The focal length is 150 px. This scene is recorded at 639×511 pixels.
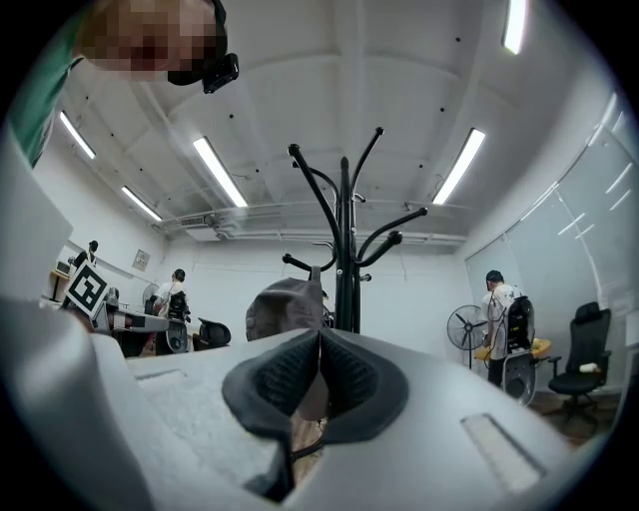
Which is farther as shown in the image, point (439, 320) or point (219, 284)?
point (219, 284)

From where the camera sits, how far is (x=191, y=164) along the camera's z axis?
2142mm

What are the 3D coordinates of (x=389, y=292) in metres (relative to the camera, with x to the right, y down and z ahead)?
(1.315, 0.754, 2.690)

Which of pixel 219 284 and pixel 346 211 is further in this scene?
pixel 219 284

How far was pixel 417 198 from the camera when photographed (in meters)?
3.016

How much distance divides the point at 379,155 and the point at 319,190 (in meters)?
2.840

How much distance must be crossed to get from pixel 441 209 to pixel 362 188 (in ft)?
5.899

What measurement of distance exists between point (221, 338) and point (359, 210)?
3157 mm

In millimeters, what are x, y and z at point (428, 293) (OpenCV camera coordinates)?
(2114, 793, 2543)

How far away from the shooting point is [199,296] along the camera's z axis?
298.1 centimetres

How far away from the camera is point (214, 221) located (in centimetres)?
309.6

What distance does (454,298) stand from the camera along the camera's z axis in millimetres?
2378

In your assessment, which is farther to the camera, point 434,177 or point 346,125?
point 434,177

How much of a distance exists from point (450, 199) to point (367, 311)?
2.738 meters

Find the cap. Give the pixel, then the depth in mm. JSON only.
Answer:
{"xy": [285, 307], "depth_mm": 239}

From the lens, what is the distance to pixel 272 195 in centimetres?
307.8

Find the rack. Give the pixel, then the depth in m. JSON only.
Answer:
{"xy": [345, 249], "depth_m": 0.309}

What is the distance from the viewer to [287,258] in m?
0.323

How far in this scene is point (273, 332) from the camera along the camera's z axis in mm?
228
